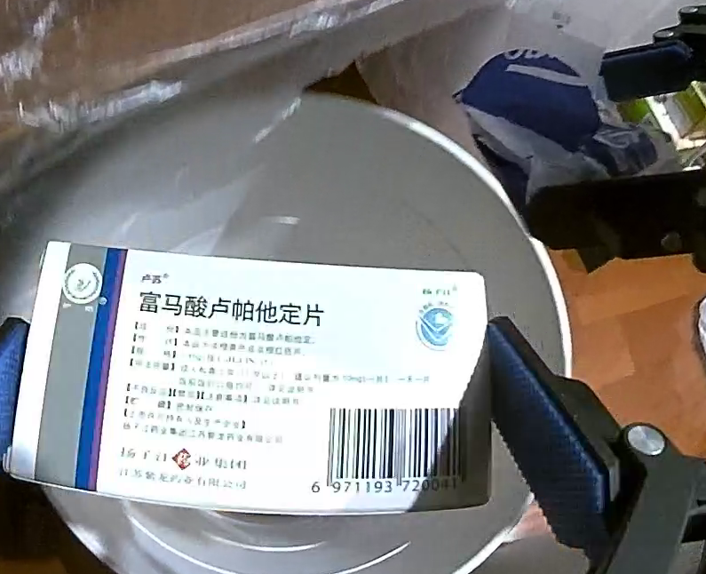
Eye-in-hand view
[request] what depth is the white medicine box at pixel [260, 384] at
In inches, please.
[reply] 4.4 in
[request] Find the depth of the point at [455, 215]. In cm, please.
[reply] 32.9 cm
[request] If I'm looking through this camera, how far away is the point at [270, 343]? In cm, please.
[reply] 11.4 cm
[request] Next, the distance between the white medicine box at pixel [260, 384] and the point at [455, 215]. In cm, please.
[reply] 24.1 cm
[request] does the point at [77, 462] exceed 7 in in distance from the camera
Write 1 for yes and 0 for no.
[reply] 0
